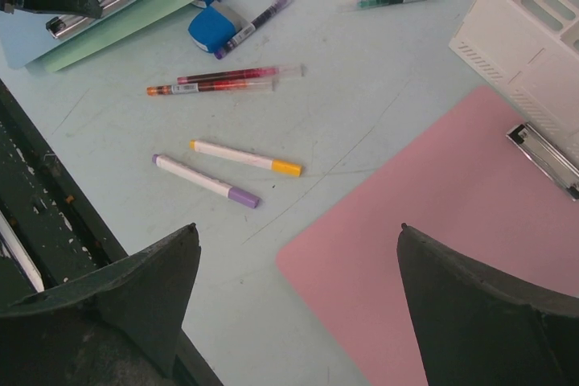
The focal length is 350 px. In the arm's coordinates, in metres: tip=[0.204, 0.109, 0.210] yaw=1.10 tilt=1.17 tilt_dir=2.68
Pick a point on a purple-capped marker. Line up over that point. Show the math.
Purple-capped marker: at (237, 195)
Where the gripper would land: (301, 266)
Error right in the picture ≈ -0.064 m
Error up in the picture ≈ 0.072 m
Picture right, in the arm's axes = (cos(yaw), sin(yaw)) = (cos(1.10), sin(1.10)) = (0.454, 0.891)
Picture up, in the arm's axes = (-sin(yaw), cos(yaw)) = (-0.891, 0.454)
Move = error right * picture right + error up * picture up = -0.064 * (0.454, 0.891) + 0.072 * (-0.891, 0.454) = (-0.093, -0.024) m
New position = tip + move = (0.204, 0.109) + (-0.093, -0.024) = (0.111, 0.085) m
Length of the move = sqrt((-0.093)^2 + (-0.024)^2) = 0.096 m
Lined up to begin with (within 0.02 m)? 0.096 >= 0.02, so no
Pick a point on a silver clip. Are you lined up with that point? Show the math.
Silver clip: at (538, 149)
Where the gripper would land: (301, 266)
Error right in the picture ≈ 0.255 m
Error up in the picture ≈ 0.123 m
Picture right, in the arm's axes = (cos(yaw), sin(yaw)) = (cos(1.10), sin(1.10)) = (0.454, 0.891)
Picture up, in the arm's axes = (-sin(yaw), cos(yaw)) = (-0.891, 0.454)
Move = error right * picture right + error up * picture up = 0.255 * (0.454, 0.891) + 0.123 * (-0.891, 0.454) = (0.006, 0.283) m
New position = tip + move = (0.204, 0.109) + (0.006, 0.283) = (0.210, 0.392) m
Length of the move = sqrt(0.006^2 + 0.283^2) = 0.283 m
Lined up (within 0.02 m)? 0.283 >= 0.02, so no
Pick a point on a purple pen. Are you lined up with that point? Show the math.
Purple pen: at (221, 52)
Where the gripper would land: (301, 266)
Error right in the picture ≈ -0.093 m
Error up in the picture ≈ 0.244 m
Picture right, in the arm's axes = (cos(yaw), sin(yaw)) = (cos(1.10), sin(1.10)) = (0.454, 0.891)
Picture up, in the arm's axes = (-sin(yaw), cos(yaw)) = (-0.891, 0.454)
Move = error right * picture right + error up * picture up = -0.093 * (0.454, 0.891) + 0.244 * (-0.891, 0.454) = (-0.260, 0.028) m
New position = tip + move = (0.204, 0.109) + (-0.260, 0.028) = (-0.056, 0.137) m
Length of the move = sqrt((-0.260)^2 + 0.028^2) = 0.262 m
Lined up (within 0.02 m)? 0.262 >= 0.02, so no
